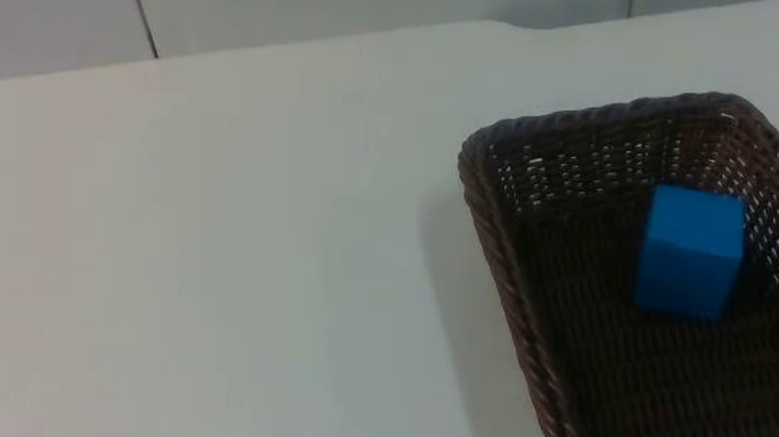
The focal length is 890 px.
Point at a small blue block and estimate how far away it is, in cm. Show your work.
Location: (692, 246)
Edge pixels: (681, 314), (703, 191)
Size in the image = √((703 − 681)² + (314 − 191)²) = 125 px
True size ≈ 6.9 cm
Depth = focal length × true size / size in the image = 890 × 6.9 / 125 = 49.1 cm
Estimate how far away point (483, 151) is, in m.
0.527
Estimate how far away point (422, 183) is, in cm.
61.9
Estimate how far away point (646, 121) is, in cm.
55.2
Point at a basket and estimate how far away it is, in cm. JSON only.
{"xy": [771, 423], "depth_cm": 47.0}
